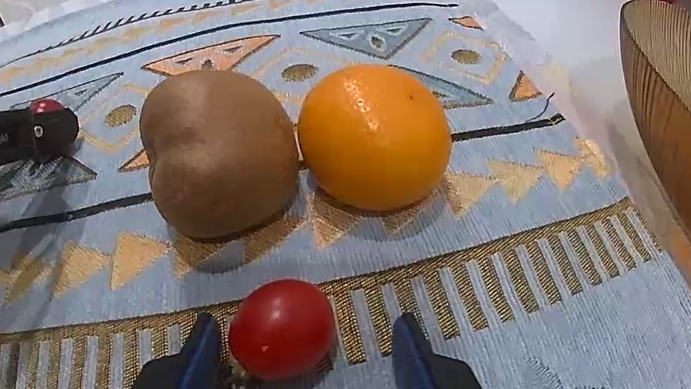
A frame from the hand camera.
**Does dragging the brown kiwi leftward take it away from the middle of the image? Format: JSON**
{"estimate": "yes"}

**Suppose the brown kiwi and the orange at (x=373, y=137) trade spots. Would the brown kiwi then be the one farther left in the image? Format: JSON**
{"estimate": "no"}

